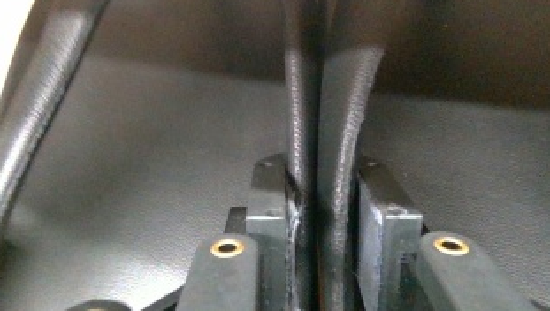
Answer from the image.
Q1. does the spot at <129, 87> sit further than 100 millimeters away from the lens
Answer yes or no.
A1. Yes.

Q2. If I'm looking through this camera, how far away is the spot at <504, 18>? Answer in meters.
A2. The camera is 0.130 meters from the spot at <504, 18>.

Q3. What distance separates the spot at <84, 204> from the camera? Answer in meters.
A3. Maybe 0.134 meters.

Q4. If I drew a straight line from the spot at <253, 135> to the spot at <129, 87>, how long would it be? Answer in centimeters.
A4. It comes to 5.7 centimeters.

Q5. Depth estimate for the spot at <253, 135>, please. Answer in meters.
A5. 0.132 meters or so.

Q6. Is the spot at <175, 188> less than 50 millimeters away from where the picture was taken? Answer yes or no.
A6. No.

